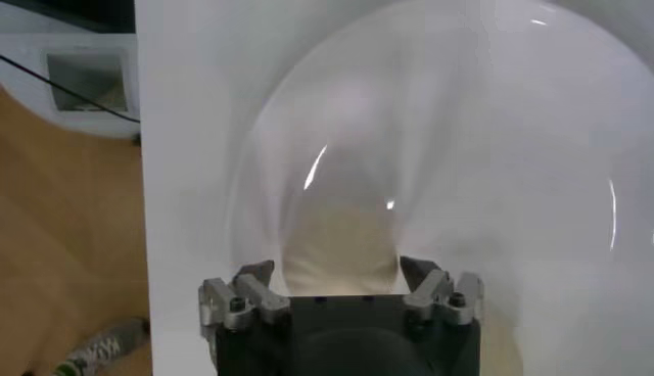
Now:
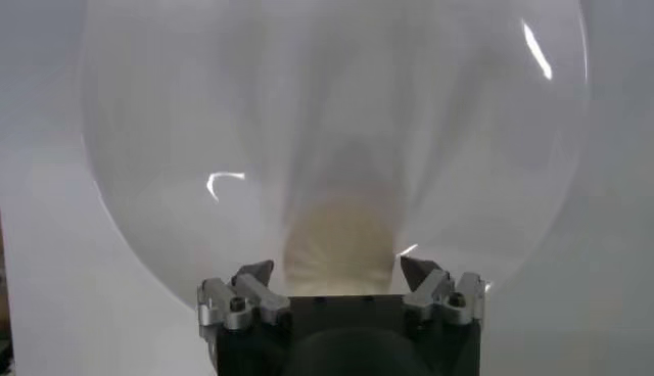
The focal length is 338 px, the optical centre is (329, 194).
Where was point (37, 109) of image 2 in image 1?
[184, 246]
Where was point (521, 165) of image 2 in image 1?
[629, 251]
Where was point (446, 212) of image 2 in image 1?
[556, 302]
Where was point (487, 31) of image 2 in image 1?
[575, 136]
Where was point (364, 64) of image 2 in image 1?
[462, 177]
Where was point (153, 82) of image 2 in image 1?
[282, 215]
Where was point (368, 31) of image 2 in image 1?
[463, 149]
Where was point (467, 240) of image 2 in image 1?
[584, 329]
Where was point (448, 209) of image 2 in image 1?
[558, 300]
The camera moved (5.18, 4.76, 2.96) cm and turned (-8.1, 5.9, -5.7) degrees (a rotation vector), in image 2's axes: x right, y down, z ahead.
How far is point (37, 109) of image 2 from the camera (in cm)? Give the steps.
In image 1: (184, 246)
Lens distortion: small
With the camera's turn undone = (184, 246) rotated by (8.1, -5.9, 5.7) degrees = (140, 182)
Parallax in x = 140 − 37 = 103 px
Pixels from centre = 140 − 329 = -189 px
Depth = (focal length × move right − pixels from centre × move ahead) / parallax = (338 × 5.18 − (-189) × 2.96) / 103 = (1750.84 − (-559.44)) / 103 = 2310.28 / 103 = 22.4 cm
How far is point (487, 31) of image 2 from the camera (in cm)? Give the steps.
In image 1: (575, 136)
Lens distortion: small
With the camera's turn undone = (575, 136) rotated by (8.1, -5.9, 5.7) degrees = (538, 114)
Parallax in y = 114 − 31 = 83 px
Pixels from centre = 114 − 194 = -80 px
Depth = (focal length × move down − pixels from centre × move ahead) / parallax = (338 × 4.76 − (-80) × 2.96) / 83 = (1608.88 − (-236.8)) / 83 = 1845.68 / 83 = 22.2 cm
